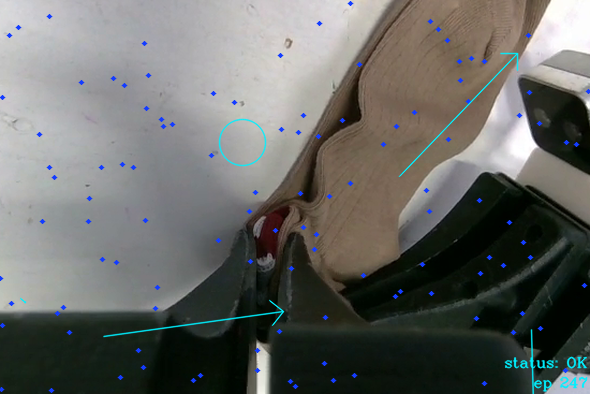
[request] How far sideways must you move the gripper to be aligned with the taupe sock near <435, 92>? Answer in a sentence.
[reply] That's 6.3 cm to the right.
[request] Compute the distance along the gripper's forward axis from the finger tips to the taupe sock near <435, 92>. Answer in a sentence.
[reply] I'd say 5.9 cm.
